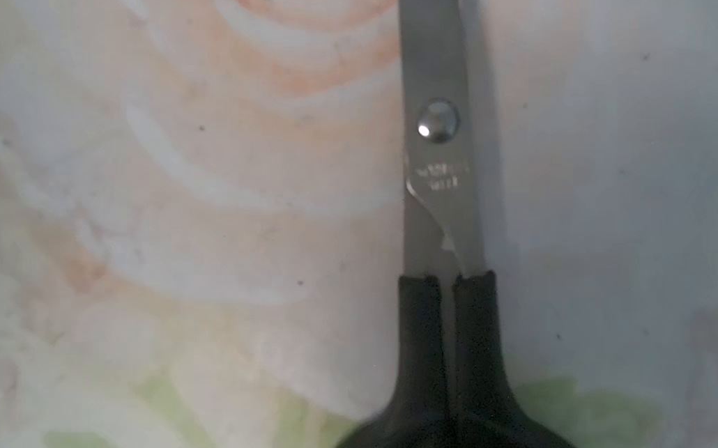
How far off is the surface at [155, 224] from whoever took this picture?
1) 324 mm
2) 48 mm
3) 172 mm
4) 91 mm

4)

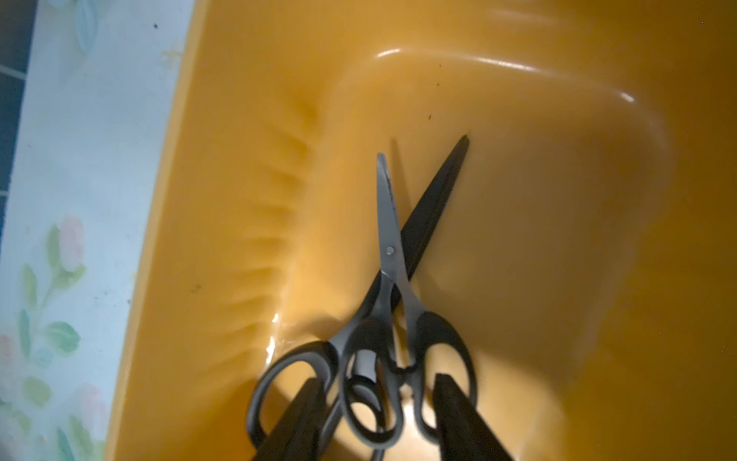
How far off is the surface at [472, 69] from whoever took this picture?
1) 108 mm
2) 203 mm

1)

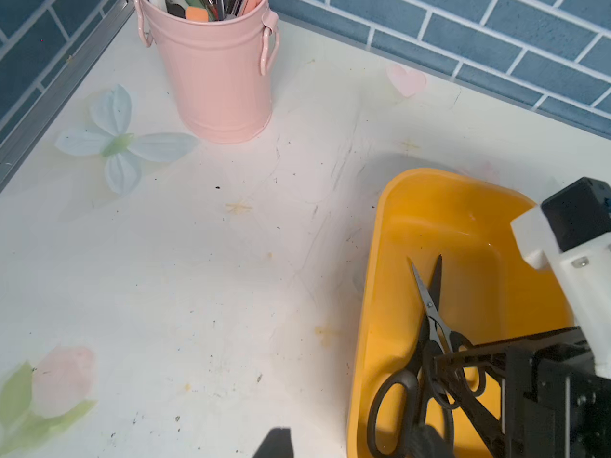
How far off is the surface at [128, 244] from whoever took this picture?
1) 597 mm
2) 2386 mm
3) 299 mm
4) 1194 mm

3)

